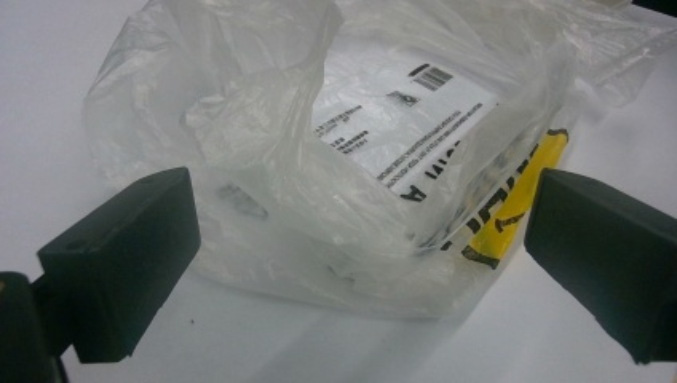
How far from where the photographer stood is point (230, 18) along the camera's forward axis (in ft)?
0.49

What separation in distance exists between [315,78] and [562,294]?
0.498ft

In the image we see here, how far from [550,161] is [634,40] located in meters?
0.12

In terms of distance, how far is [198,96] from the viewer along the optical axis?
16.6cm

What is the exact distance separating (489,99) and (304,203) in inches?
8.56

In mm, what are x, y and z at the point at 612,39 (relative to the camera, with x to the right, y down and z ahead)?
(186, -104, 234)

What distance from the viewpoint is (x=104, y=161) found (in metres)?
0.15

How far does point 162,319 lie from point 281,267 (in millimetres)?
50

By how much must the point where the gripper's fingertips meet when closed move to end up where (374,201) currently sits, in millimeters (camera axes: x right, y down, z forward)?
(10, 9, 32)

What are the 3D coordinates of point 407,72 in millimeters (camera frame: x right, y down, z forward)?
(57, -97, 283)

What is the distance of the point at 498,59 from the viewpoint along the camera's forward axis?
0.29 m

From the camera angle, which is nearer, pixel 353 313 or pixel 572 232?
pixel 572 232

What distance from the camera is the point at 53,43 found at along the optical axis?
0.820ft

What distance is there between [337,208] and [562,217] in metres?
0.07

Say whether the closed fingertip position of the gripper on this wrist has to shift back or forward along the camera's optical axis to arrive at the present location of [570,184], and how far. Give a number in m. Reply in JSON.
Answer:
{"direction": "back", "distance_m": 0.031}

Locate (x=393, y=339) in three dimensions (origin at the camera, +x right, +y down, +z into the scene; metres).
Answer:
(0.022, 0.060, 0.139)

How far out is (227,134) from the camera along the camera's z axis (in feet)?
0.37

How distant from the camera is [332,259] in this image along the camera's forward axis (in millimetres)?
137

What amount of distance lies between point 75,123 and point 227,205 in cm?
11.2

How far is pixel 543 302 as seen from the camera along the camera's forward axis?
0.524ft

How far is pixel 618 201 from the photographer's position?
0.228ft

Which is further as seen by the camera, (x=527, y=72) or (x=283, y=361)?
(x=527, y=72)

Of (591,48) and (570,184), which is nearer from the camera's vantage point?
(570,184)

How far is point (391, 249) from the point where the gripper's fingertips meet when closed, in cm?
3.2

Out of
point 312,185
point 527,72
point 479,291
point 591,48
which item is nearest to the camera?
point 312,185

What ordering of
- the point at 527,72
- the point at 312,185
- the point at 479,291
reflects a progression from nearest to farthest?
the point at 312,185 < the point at 479,291 < the point at 527,72

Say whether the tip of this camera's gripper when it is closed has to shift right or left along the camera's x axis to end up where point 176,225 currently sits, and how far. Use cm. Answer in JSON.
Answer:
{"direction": "left", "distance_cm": 4.1}
